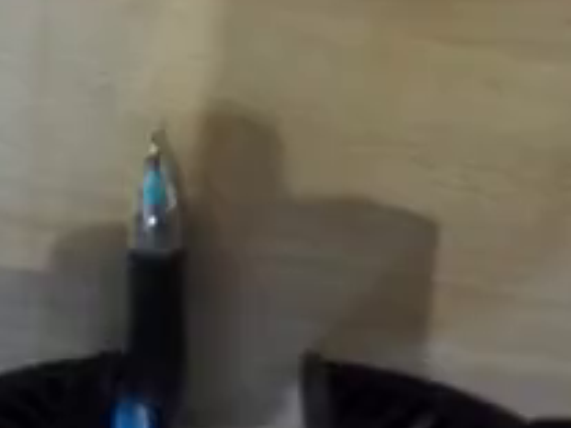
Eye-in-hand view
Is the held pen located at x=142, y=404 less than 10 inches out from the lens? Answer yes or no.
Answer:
Yes
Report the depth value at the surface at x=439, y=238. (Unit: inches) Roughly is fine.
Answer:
8 inches
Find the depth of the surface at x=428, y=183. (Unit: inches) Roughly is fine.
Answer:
8 inches
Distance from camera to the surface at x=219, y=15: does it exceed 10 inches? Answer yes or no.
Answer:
No
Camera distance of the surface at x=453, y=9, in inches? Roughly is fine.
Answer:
7 inches
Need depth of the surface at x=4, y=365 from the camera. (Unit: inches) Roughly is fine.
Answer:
8 inches
